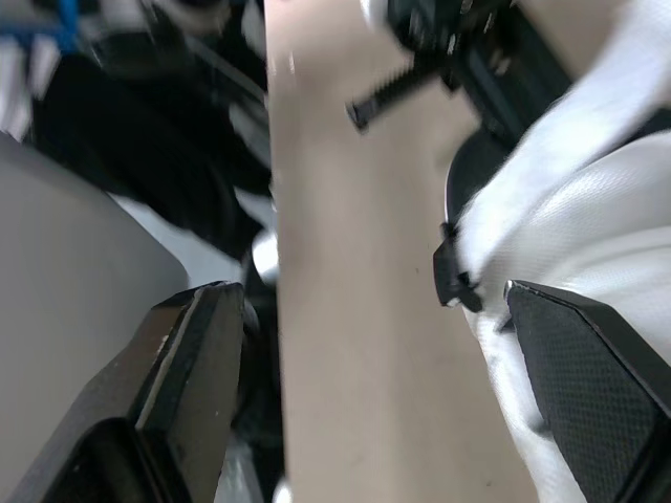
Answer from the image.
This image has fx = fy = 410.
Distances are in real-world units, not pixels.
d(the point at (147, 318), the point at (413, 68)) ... 14 centimeters.
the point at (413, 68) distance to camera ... 17 centimeters.
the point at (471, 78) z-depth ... 15 centimeters.
